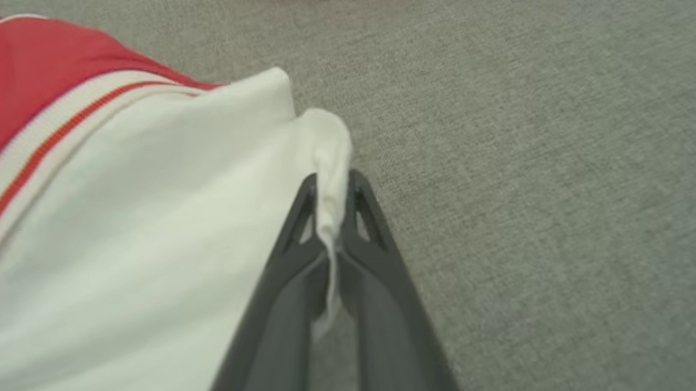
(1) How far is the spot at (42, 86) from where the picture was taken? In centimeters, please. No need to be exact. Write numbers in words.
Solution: twelve centimetres
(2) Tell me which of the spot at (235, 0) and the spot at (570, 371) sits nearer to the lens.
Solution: the spot at (570, 371)
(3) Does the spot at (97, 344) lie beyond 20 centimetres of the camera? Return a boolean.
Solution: false
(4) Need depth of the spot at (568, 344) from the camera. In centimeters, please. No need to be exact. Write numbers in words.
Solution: twelve centimetres
